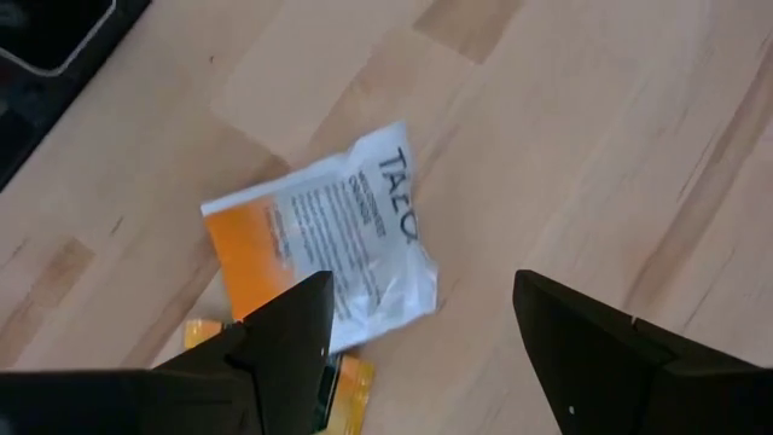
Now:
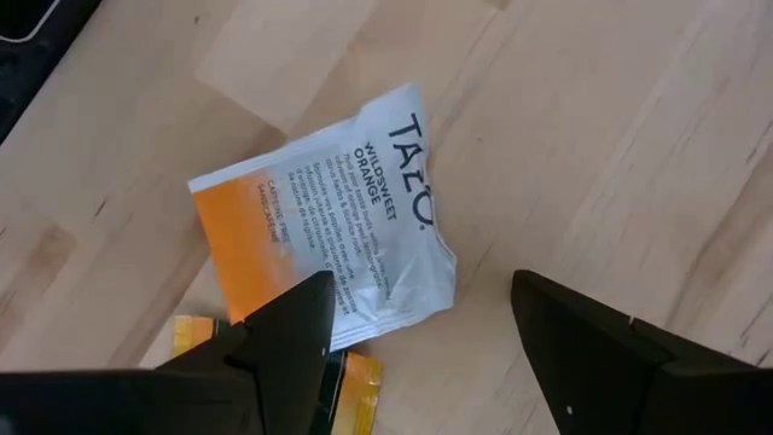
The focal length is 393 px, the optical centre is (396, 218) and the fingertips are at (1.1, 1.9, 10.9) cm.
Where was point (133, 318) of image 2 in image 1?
[147, 322]
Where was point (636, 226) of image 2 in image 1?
[589, 248]
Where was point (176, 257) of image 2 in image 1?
[189, 269]
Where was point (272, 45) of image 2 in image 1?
[278, 85]
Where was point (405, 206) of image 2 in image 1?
[393, 224]
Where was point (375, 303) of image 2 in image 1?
[366, 310]
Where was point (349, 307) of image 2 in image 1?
[344, 314]
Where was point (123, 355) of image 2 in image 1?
[138, 356]
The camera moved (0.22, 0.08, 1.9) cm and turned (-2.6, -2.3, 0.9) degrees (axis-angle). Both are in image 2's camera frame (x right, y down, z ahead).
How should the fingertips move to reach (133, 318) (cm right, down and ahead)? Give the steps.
Same point in image 1: (147, 322)
Lens distortion: small
With the camera's turn undone = (147, 322) rotated by (2.6, 2.3, -0.9) degrees = (173, 305)
Disparity in x = 173 - 133 = 40 px
Pixels from centre = 173 - 396 = -223 px
Depth = (focal length * move right - pixels from centre * move ahead) / disparity = (393 * 0.22 - (-223) * 1.9) / 40 = (86.46 - (-423.7)) / 40 = 510.16 / 40 = 12.8 cm
Right of the camera = (x - centre x) * depth / focal length = (133 - 396) * 12.8 / 393 = -8.6 cm
Down from the camera = (y - centre y) * depth / focal length = (318 - 218) * 12.8 / 393 = 3.3 cm
From the fingertips = (right, down, depth) - fingertips = (-8.6, 3.3, 12.8) - (1.1, 1.9, 10.9) = (-9.7, 1.4, 1.9) cm
Between the fingers? no
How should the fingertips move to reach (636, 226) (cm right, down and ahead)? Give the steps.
Same point in image 1: (589, 248)
Lens distortion: small
With the camera's turn undone = (589, 248) rotated by (2.6, 2.3, -0.9) degrees = (609, 227)
Disparity in x = 609 - 636 = -27 px
Pixels from centre = 609 - 396 = 213 px
Depth = (focal length * move right - pixels from centre * move ahead) / disparity = (393 * 0.22 - 213 * 1.9) / (-27) = (86.46 - 404.7) / (-27) = -318.24 / (-27) = 11.8 cm
Right of the camera = (x - centre x) * depth / focal length = (636 - 396) * 11.8 / 393 = 7.2 cm
Down from the camera = (y - centre y) * depth / focal length = (226 - 218) * 11.8 / 393 = 0.2 cm
From the fingertips = (right, down, depth) - fingertips = (7.2, 0.2, 11.8) - (1.1, 1.9, 10.9) = (6.1, -1.7, 0.9) cm
Between the fingers? no
